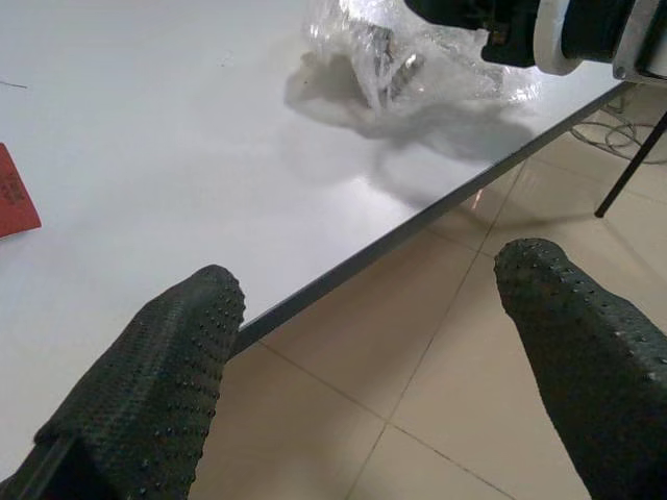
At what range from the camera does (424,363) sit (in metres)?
0.853

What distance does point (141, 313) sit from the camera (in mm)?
77

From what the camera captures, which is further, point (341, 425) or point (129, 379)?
point (341, 425)

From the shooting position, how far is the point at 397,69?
0.880ft

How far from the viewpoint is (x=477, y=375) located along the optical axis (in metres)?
0.844

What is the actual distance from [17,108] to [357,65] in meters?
0.216

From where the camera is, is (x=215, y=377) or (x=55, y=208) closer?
(x=215, y=377)

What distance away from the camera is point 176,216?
8.28 inches

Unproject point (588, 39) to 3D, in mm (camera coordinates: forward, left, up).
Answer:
(192, -114, 96)

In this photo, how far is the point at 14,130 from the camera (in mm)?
250

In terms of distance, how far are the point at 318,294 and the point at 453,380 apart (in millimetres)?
724

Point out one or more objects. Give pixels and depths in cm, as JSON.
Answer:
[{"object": "wrap", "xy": [417, 63], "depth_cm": 27.1}]

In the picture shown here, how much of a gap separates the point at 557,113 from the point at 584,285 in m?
0.261

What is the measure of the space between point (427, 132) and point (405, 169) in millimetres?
38

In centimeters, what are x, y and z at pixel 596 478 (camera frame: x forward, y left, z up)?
(6.5, -4.0, -3.5)

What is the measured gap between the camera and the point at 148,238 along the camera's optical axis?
201 mm

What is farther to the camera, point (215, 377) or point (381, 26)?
point (381, 26)

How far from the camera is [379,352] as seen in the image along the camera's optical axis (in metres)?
0.861
